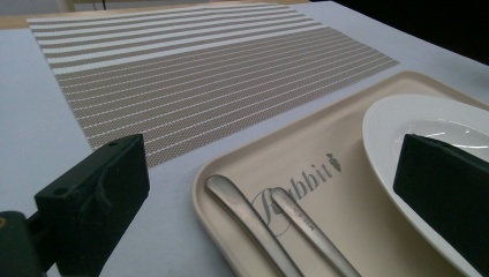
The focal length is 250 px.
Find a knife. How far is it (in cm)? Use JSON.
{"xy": [223, 188], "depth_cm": 17.3}
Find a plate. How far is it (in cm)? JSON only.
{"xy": [441, 118], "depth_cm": 26.7}
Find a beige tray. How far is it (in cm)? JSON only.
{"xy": [347, 203], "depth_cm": 18.7}
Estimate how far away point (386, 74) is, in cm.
37.1
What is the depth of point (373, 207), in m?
0.189
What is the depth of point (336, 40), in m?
0.436
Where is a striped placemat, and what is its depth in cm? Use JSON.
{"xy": [177, 75], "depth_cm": 27.7}
